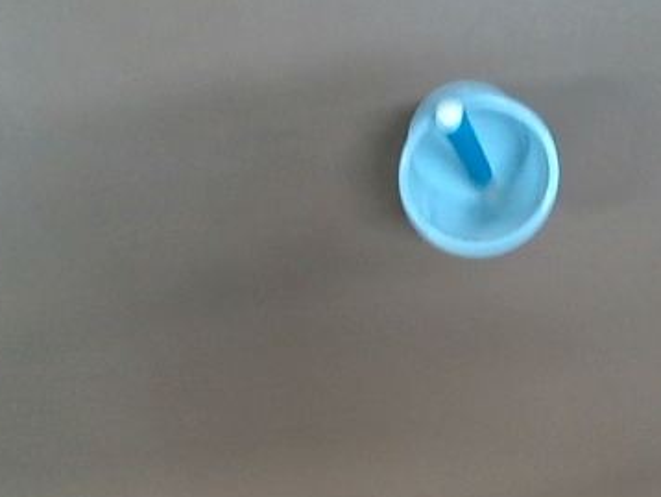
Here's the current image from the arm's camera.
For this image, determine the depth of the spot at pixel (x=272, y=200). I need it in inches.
20.7 inches.
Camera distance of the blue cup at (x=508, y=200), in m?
0.462 meters.
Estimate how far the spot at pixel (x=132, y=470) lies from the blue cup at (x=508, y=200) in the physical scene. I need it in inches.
15.7 inches.
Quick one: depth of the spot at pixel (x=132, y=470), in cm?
62.2 centimeters.
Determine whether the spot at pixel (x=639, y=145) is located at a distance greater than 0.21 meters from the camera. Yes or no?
Yes.
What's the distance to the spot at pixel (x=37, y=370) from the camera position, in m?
0.602 meters.
